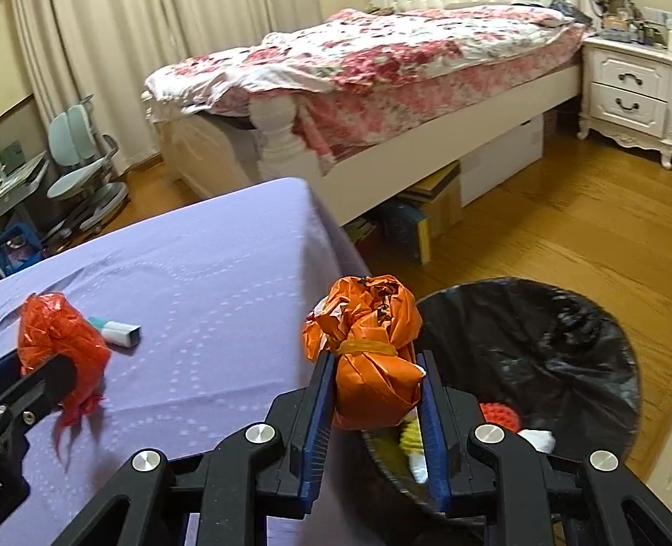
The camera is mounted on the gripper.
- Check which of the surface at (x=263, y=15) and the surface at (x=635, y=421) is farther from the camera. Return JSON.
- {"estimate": "surface at (x=263, y=15)"}
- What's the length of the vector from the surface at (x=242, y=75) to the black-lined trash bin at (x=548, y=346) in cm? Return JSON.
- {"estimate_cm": 67.7}
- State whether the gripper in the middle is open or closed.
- Closed around an object.
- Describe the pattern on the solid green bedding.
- The bedding isn't solid green; it is white and pink-red with a floral pattern.
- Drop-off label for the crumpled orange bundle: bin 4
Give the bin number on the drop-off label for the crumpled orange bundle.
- The label says the bundle goes in bin 4.
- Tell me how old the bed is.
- Can't tell from the photo.
